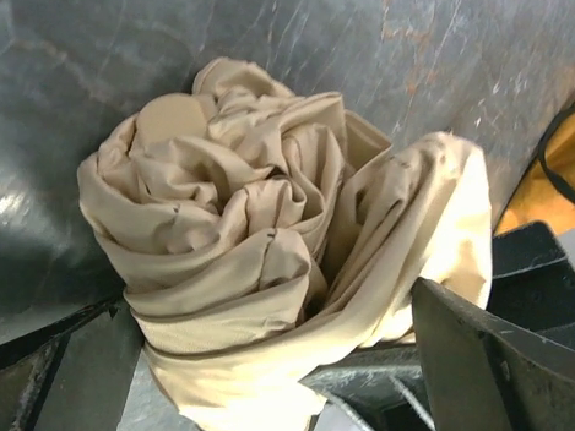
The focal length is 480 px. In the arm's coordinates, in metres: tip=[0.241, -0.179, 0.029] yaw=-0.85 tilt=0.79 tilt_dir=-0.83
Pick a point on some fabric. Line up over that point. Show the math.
Fabric: pixel (262, 223)
Where the gripper would land: (208, 239)
Offset right in the image ≈ -0.007 m, after correcting for the viewing angle (in raw pixels, the point is right of the landing spot)
Offset up in the image ≈ 0.041 m
Image right, in the arm's axes = (cos(yaw), sin(yaw)) = (cos(-0.85), sin(-0.85)) = (0.660, -0.751)
Image up, in the arm's axes = (-sin(yaw), cos(yaw)) = (0.751, 0.660)
Move = offset right × image right + offset up × image up = -0.007 × (0.660, -0.751) + 0.041 × (0.751, 0.660) = (0.026, 0.032) m
Target = tip + move = (0.241, -0.179) + (0.026, 0.032) = (0.267, -0.147) m
Length of the move = √(0.026² + 0.032²) = 0.041 m
Lined up before the move (within 0.02 m)? 0.041 ≥ 0.02, so no
